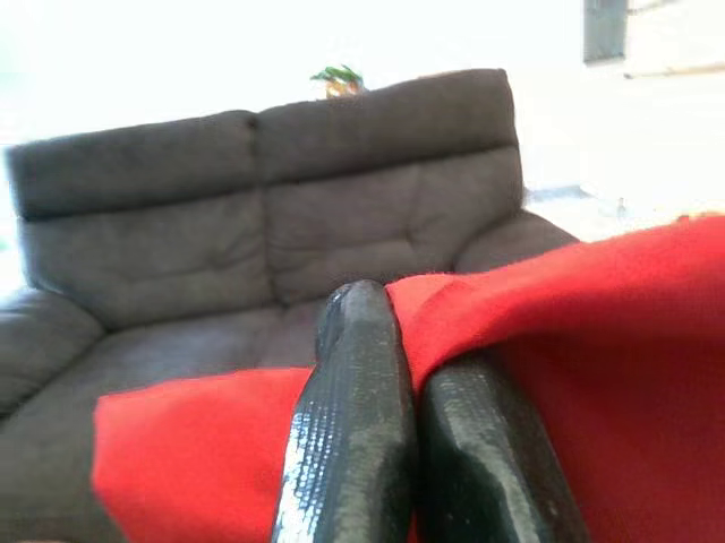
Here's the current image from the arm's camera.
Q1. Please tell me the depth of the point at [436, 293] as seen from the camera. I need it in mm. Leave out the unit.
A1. 72

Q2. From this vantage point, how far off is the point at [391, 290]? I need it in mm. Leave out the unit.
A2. 88

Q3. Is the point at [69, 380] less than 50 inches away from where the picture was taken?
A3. yes

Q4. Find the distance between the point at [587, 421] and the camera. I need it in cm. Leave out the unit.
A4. 7.4

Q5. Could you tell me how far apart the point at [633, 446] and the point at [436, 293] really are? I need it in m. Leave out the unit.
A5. 0.042

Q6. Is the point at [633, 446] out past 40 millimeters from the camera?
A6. yes

